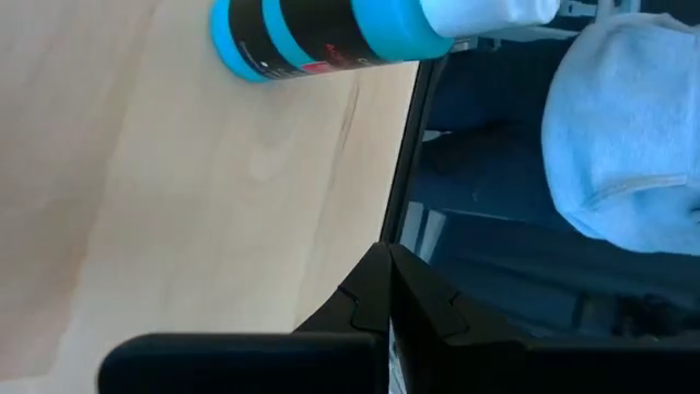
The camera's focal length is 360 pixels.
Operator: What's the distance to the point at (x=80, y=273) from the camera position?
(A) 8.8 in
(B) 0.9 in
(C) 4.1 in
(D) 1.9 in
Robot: C
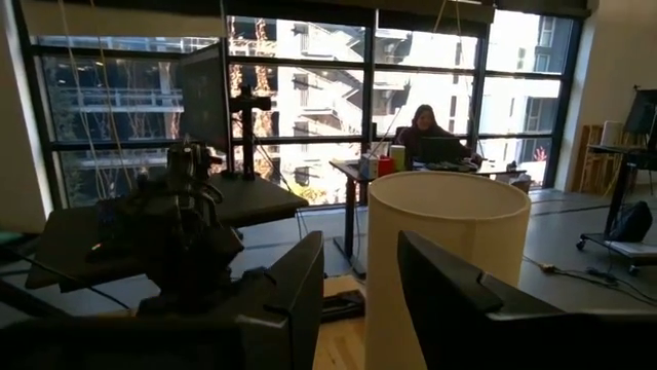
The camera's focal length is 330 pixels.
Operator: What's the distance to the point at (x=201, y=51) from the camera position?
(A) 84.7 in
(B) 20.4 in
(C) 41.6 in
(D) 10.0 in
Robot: C
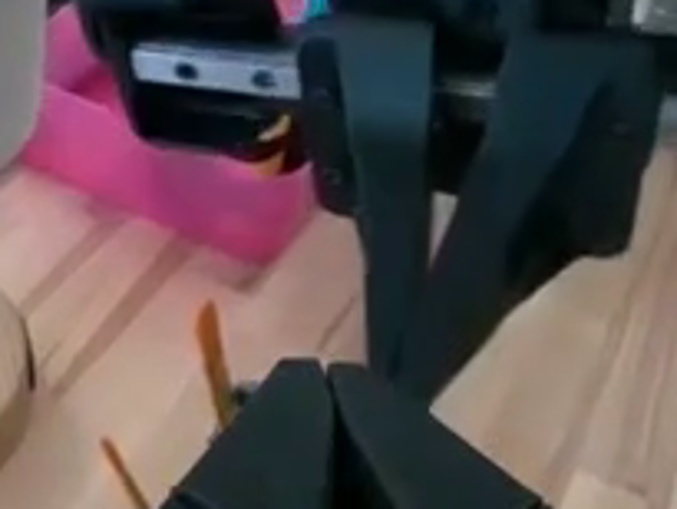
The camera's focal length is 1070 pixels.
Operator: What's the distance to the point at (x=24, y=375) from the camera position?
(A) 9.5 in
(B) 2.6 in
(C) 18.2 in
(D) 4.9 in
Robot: C
